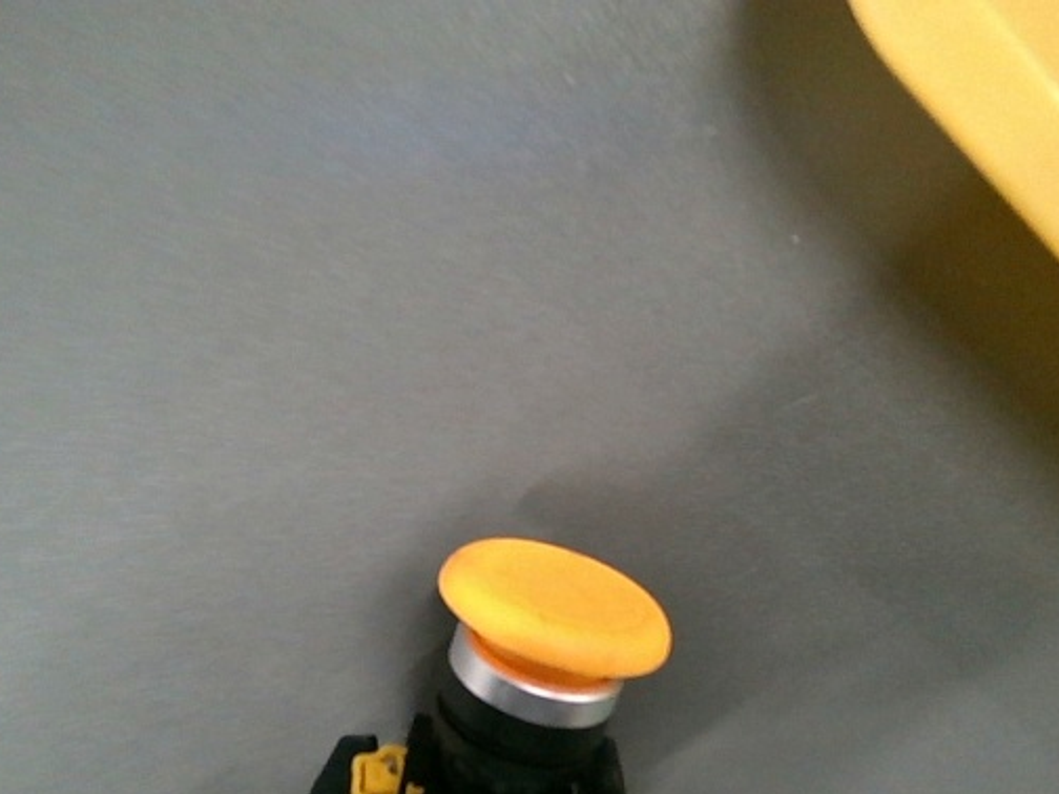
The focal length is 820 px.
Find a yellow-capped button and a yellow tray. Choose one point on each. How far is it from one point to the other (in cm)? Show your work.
Yellow-capped button: pixel (551, 608), depth: about 12.9 cm
Yellow tray: pixel (1055, 93), depth: about 11.5 cm
Gap across the image: about 10.4 cm
Depth gap = 12.9 - 11.5 = 1.4 cm
Total distance = sqrt(gap across the image^2 + depth gap^2) = sqrt(10.4^2 + 1.4^2) = 10.5 cm
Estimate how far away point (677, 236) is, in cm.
15.1
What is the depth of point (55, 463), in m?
0.158
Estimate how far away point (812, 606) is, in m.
0.171
